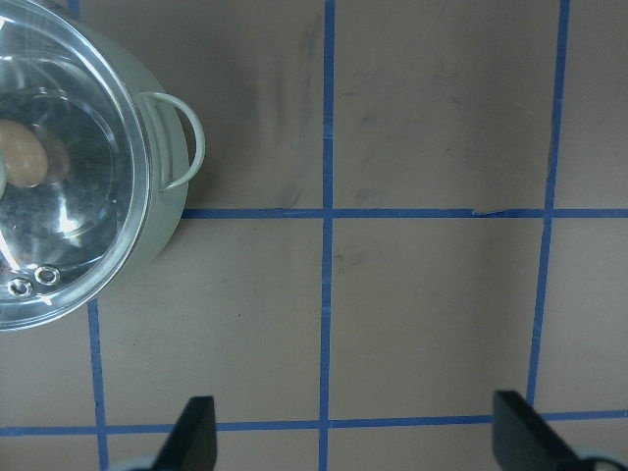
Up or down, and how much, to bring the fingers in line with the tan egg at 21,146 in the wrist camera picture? 0.11 m up
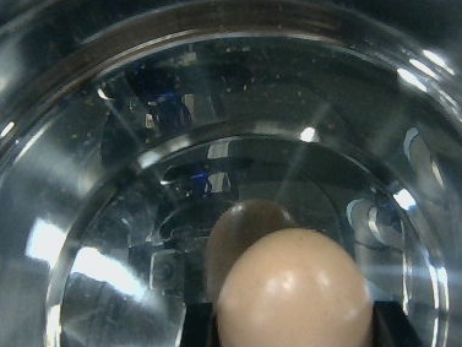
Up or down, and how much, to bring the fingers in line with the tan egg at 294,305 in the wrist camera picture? 0.02 m up
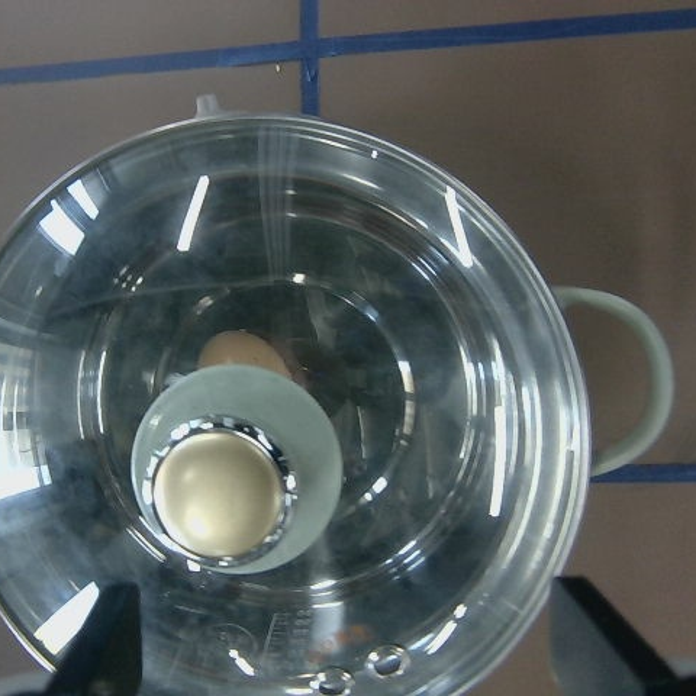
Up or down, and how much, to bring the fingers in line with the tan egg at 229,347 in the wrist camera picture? 0.05 m up
